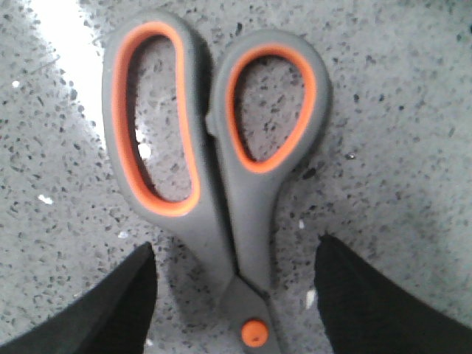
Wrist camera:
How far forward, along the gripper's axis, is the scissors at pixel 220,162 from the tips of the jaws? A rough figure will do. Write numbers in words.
One inch
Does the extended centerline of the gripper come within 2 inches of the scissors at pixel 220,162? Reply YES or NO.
YES
